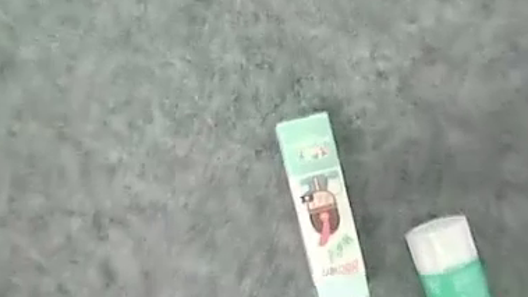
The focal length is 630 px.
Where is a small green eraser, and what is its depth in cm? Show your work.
Position in the image: (307, 140)
Edges: (298, 218), (351, 205)
Size in the image = √((351 - 298)² + (218 - 205)²) = 55 px
Real size ≈ 1.7 cm
Depth = focal length × real size / size in the image = 630 × 1.7 / 55 = 19.5 cm
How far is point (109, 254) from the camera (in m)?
0.20
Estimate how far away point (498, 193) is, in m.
0.22
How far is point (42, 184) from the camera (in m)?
0.20
